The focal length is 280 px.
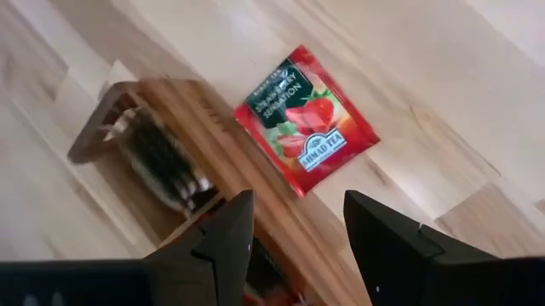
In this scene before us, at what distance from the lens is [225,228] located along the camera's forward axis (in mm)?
72

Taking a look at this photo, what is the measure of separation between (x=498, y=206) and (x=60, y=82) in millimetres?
358

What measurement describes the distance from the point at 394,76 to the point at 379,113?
0.023m

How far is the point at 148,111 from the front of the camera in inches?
5.57

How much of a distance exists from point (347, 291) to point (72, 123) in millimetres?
283

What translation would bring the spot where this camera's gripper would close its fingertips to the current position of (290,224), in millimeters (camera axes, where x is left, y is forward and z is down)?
(3, 60, 25)

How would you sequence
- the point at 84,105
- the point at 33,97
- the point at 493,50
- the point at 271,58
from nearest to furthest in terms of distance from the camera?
the point at 493,50
the point at 271,58
the point at 84,105
the point at 33,97

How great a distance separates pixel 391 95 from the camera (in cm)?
16.1

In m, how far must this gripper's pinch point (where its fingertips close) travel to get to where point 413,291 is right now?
0.053

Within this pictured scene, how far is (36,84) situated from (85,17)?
98 mm

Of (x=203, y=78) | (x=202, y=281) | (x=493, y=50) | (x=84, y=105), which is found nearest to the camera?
(x=202, y=281)

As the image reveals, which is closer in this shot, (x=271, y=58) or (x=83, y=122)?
(x=271, y=58)

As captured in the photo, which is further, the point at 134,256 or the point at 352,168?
the point at 134,256

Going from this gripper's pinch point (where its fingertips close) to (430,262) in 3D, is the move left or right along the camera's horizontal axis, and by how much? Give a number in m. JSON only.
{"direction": "right", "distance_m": 0.021}

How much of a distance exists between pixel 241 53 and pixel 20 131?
10.99 inches

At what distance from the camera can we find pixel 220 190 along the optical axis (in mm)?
144

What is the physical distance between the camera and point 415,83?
0.508ft

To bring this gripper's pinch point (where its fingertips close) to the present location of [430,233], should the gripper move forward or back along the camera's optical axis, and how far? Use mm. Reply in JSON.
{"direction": "back", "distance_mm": 41}

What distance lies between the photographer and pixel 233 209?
85 mm

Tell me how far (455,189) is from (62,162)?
13.62 inches

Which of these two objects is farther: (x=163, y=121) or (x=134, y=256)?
(x=134, y=256)

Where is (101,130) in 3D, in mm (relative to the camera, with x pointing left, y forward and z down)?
(106, 164, -14)

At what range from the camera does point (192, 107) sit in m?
0.179

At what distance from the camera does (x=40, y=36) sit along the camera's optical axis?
0.255 metres

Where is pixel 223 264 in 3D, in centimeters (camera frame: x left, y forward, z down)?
(1.3, 6.5, 2.6)

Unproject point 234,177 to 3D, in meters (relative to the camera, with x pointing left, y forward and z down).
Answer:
(0.025, 0.159, 0.014)

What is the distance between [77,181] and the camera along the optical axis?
0.277 m
